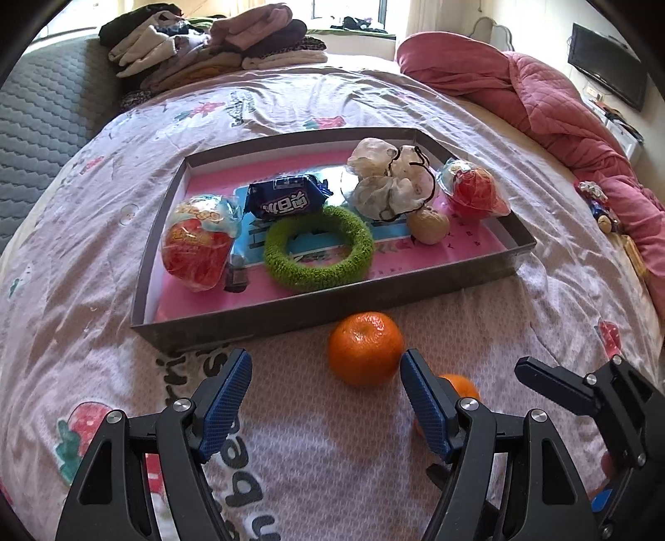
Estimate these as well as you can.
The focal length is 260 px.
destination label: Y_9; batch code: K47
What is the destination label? Y_9
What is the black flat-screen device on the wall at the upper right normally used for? It is normally used for watching television or other video.
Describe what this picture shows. A robot or hand-held gripper with black and blue fingers is over a bed with a patterned sheet, where a shallow tray holds a green ring, a dark blue packet and other small items, with orange fruit in front of it and folded clothes behind.
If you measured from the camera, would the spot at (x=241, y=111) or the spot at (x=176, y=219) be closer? The spot at (x=176, y=219).
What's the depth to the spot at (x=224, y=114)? 14.8 inches.
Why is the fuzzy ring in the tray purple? It isn't purple; the ring is green.
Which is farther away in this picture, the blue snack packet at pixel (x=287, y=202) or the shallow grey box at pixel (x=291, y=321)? The blue snack packet.
